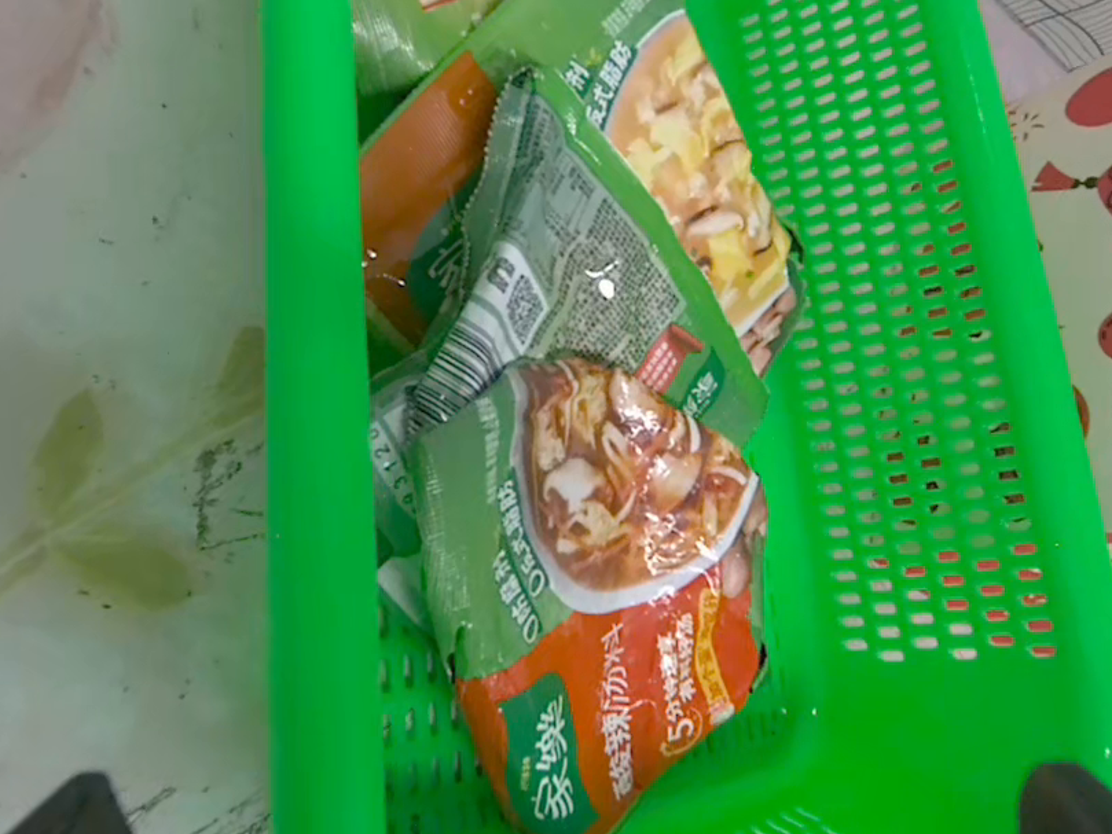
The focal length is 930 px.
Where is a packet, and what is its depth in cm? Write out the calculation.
Position in the image: (587, 504)
Endpoints: (579, 360), (617, 825)
Apparent size = sqrt((617 - 579)^2 + (825 - 360)^2) = 467 px
Real size ≈ 11.4 cm
Distance from the camera = focal length * real size / apparent size = 930 * 11.4 / 467 = 22.7 cm
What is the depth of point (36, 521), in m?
0.20
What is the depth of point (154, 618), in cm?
20.5
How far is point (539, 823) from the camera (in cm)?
22.4
